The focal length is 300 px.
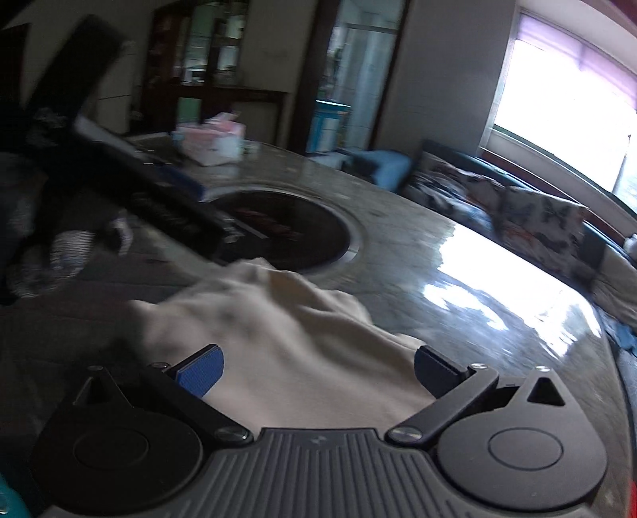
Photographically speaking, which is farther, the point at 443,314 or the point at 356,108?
the point at 356,108

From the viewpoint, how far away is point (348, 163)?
4.584 feet

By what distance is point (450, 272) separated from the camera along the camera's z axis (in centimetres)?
38.4

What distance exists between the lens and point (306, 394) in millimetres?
182

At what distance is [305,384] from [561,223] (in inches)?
76.85

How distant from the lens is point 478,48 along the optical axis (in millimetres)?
1321

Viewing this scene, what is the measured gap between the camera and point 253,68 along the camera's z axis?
7.218 feet

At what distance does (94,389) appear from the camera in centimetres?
6.6

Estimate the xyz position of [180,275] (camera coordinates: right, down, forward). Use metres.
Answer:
(-0.134, -0.001, 0.269)

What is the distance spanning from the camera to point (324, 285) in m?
0.30

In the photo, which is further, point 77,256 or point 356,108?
point 356,108

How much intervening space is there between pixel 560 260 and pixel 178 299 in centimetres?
200.5

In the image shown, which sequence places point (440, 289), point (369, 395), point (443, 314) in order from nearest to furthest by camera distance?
point (369, 395)
point (443, 314)
point (440, 289)

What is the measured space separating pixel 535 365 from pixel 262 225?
386mm

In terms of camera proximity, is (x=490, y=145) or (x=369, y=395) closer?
(x=369, y=395)

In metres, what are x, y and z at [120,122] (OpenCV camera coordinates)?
(-2.503, -1.956, 2.778)

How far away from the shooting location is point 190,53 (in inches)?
112.59

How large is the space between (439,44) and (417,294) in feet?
6.89

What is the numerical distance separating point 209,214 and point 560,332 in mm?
465

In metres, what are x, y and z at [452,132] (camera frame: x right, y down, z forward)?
(0.931, -0.996, 1.723)

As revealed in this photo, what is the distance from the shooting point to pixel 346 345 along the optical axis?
0.707 feet

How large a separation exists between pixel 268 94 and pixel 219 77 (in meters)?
0.52

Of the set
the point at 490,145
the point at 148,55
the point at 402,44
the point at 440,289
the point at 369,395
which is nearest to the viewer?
the point at 369,395
